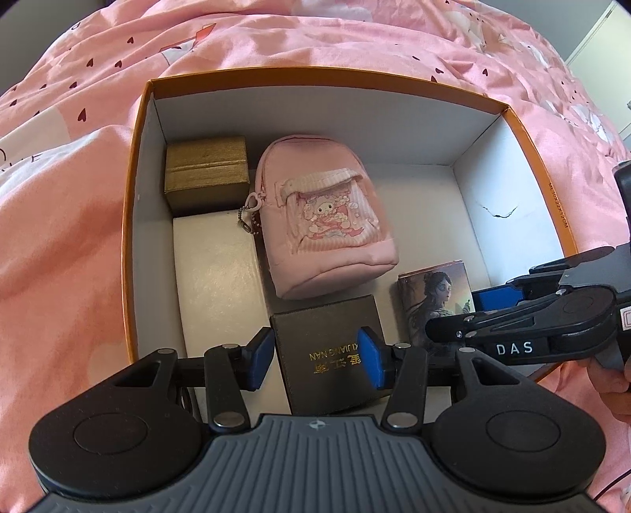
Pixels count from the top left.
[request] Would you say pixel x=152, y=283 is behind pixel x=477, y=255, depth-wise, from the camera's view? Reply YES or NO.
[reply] NO
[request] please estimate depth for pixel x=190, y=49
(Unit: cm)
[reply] Around 26.8 cm.
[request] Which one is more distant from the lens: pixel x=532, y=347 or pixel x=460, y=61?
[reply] Pixel x=460, y=61.
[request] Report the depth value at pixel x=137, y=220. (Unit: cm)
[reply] Estimated at 12.0 cm.
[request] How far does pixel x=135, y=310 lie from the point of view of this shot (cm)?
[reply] Roughly 10.3 cm from the viewpoint.
